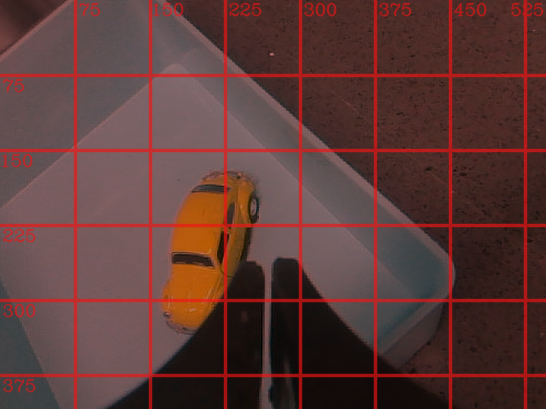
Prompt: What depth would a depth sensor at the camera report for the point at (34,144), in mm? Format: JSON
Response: {"estimate_mm": 429}

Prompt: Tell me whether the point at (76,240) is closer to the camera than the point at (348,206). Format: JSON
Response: {"estimate": false}

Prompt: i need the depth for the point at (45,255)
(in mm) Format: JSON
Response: {"estimate_mm": 415}

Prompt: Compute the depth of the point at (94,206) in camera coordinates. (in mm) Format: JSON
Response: {"estimate_mm": 421}

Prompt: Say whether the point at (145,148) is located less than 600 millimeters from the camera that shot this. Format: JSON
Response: {"estimate": true}

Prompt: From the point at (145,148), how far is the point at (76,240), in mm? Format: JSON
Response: {"estimate_mm": 87}

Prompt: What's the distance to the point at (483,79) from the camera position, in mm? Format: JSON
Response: {"estimate_mm": 379}

